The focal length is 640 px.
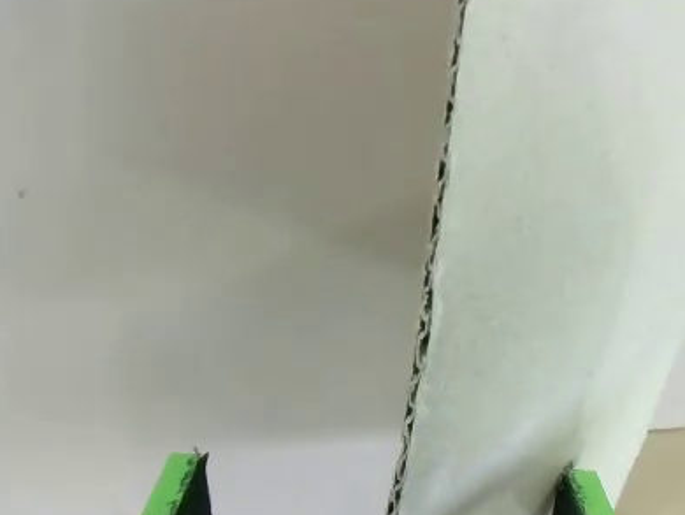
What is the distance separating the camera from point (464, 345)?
110mm

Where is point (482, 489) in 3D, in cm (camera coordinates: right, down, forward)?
(3.0, 4.9, 12.7)

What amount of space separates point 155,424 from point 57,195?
0.374 feet

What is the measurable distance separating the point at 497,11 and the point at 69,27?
6.83 inches

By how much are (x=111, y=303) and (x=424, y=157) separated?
0.139m

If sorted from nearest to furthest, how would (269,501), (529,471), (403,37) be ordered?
1. (529,471)
2. (403,37)
3. (269,501)

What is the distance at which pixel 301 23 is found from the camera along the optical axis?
0.220 meters

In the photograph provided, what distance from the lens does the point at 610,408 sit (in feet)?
0.461

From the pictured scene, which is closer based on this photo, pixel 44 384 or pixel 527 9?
pixel 527 9

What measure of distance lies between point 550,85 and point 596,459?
9.6cm

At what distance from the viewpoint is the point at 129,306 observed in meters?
0.252

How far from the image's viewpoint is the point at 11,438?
10.56 inches

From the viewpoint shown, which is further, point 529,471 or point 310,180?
point 310,180

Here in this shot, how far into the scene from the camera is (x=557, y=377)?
0.411ft

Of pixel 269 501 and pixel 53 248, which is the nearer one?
pixel 53 248

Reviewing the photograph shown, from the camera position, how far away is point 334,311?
0.879 feet

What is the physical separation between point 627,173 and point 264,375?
19.7cm

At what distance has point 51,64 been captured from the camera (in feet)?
0.688

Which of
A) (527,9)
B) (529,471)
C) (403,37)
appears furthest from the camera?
(403,37)

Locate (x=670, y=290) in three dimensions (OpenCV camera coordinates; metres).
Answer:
(0.077, 0.006, 0.136)

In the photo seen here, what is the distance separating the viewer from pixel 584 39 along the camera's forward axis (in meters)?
0.099

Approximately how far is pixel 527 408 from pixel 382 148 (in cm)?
14.1

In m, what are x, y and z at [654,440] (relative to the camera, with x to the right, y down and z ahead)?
(0.173, 0.098, 0.313)
